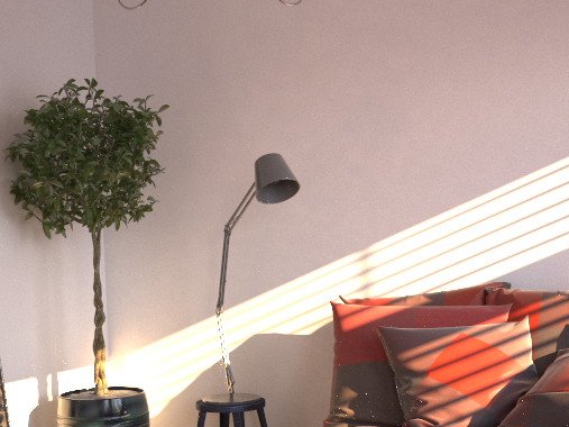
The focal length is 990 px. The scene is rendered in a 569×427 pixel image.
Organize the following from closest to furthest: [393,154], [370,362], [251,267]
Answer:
[370,362] → [393,154] → [251,267]

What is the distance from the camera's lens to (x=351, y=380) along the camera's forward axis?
393cm

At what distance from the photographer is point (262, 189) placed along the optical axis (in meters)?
4.31

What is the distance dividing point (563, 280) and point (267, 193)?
133 cm

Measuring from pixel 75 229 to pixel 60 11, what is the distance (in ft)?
3.62

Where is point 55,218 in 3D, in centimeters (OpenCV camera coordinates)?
(-107, 2, 463)

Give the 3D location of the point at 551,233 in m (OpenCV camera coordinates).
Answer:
(1.15, 0.09, 4.33)

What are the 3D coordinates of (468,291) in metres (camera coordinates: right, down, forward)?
(0.79, 0.34, 4.27)

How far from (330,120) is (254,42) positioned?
1.88 feet

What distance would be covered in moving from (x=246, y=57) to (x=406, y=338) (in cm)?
183

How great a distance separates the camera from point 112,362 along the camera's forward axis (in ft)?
17.5

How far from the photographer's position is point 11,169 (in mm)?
4752

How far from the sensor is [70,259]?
201 inches

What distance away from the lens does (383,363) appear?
154 inches

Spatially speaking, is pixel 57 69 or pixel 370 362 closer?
pixel 370 362

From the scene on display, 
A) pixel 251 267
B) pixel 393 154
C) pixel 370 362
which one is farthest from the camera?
pixel 251 267

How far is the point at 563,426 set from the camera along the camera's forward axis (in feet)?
10.6

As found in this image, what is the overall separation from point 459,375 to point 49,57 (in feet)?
8.81

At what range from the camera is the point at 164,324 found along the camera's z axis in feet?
17.0

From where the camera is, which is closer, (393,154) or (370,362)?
(370,362)

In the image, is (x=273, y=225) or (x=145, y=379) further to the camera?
(x=145, y=379)

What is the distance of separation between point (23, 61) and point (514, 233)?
2.46 metres

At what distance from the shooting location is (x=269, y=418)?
194 inches
